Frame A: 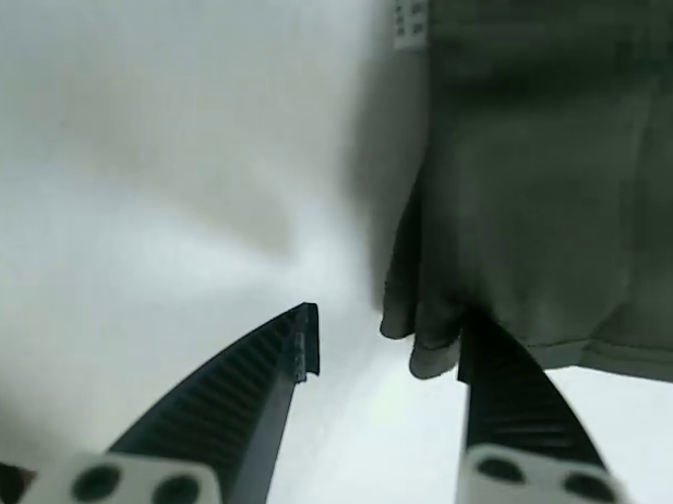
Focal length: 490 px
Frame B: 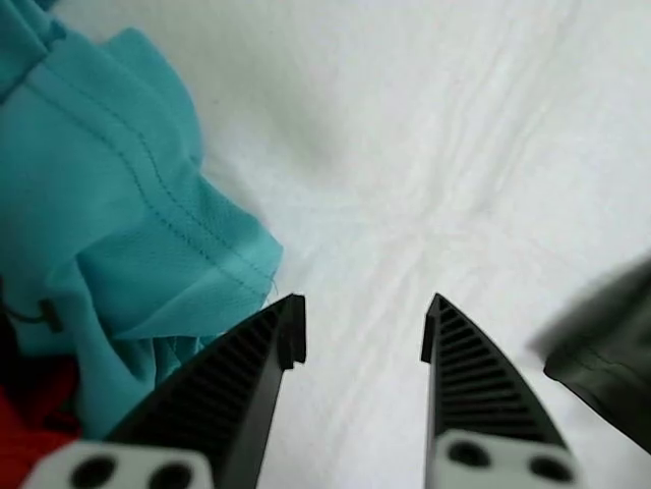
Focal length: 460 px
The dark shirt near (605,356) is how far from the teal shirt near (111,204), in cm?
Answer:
approx 18.2 cm
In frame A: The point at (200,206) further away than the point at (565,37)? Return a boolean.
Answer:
true
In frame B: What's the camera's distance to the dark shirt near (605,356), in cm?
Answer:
The dark shirt near (605,356) sits about 17.9 cm away.
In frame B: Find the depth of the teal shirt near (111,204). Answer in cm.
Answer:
11.4 cm, roughly.
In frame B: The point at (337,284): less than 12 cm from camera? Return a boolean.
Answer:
false
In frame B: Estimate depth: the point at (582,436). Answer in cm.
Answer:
Approximately 20.7 cm.
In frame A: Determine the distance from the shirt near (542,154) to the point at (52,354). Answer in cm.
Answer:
About 15.7 cm.
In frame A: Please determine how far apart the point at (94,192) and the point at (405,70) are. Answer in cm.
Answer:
They're about 8.8 cm apart.
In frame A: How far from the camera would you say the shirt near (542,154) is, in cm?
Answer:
About 11.9 cm from the camera.
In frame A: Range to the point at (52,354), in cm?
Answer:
It's about 16.0 cm away.
